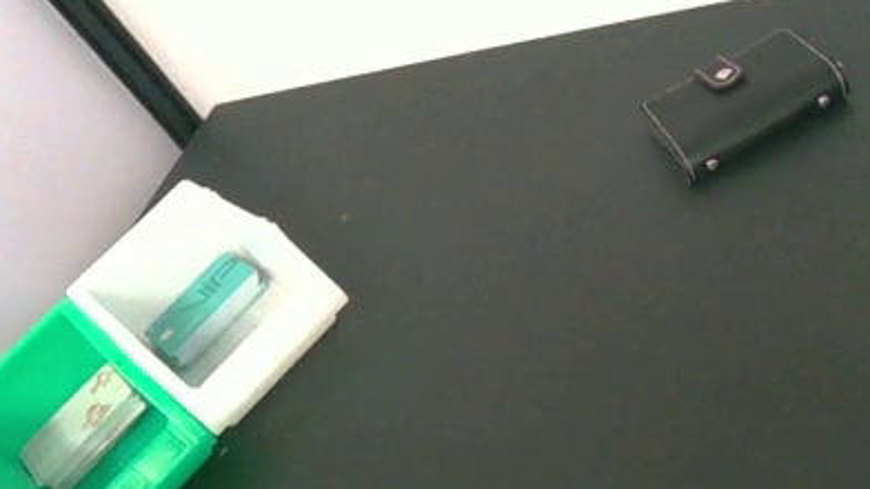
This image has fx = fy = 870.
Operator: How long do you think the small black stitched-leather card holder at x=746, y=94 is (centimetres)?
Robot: 10.7 centimetres
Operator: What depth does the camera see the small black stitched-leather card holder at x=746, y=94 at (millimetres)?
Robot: 522 millimetres
